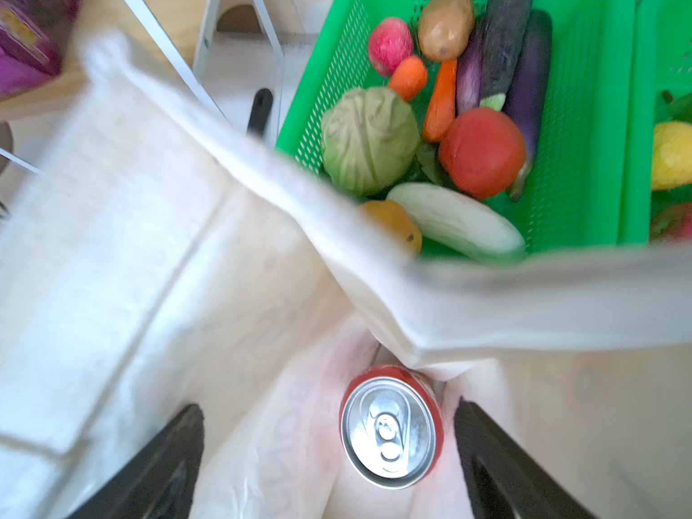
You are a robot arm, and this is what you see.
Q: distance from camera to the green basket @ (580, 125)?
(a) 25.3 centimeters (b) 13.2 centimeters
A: a
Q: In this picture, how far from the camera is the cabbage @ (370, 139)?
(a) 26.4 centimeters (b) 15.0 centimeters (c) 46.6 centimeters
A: a
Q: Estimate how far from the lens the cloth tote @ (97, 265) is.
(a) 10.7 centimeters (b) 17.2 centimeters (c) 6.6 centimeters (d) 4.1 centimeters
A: c
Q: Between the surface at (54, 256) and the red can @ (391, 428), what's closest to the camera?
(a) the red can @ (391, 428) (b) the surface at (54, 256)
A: b
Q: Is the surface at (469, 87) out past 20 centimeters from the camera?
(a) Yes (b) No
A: a
